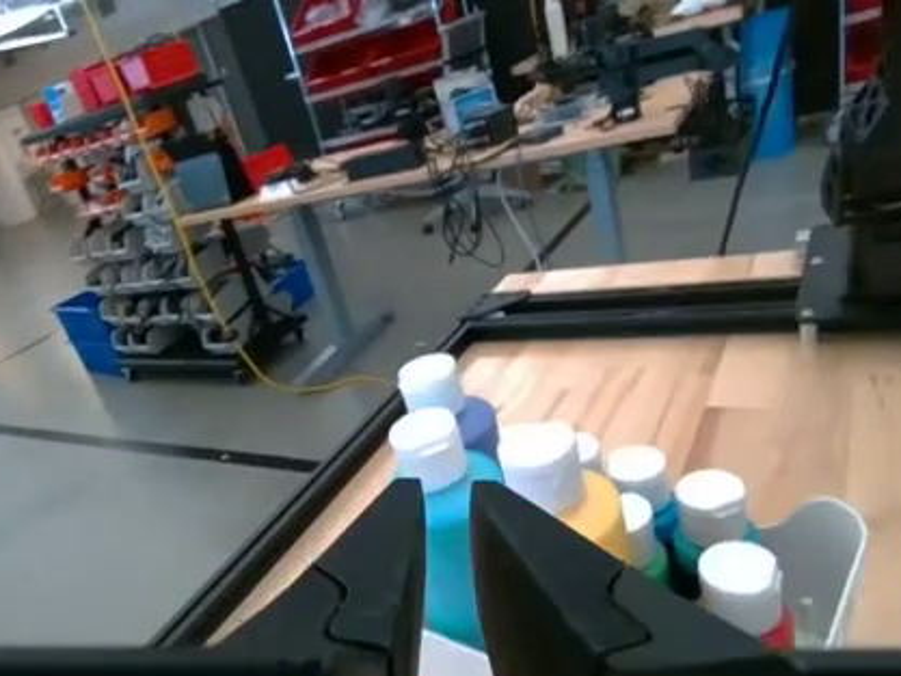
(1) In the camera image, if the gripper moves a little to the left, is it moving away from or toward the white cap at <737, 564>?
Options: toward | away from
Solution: away from
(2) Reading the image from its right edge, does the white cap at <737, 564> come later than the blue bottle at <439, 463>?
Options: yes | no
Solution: no
